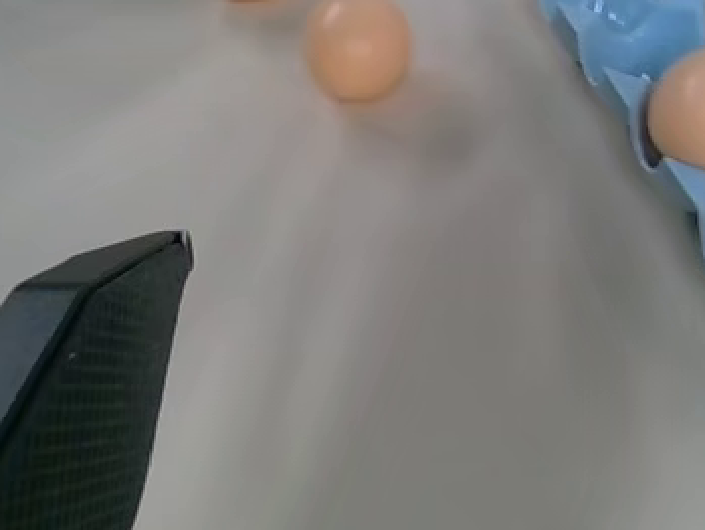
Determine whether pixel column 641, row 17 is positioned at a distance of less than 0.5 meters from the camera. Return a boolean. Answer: true
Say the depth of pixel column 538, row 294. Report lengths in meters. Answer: Around 0.231 meters.
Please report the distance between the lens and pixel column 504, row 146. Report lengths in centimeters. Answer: I'd say 27.5 centimeters.
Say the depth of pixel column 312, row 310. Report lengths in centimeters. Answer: Close to 23.1 centimeters.
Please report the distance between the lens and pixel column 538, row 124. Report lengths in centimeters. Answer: Maybe 28.4 centimeters.
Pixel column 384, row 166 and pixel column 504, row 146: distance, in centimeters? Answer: I get 4.3 centimeters.
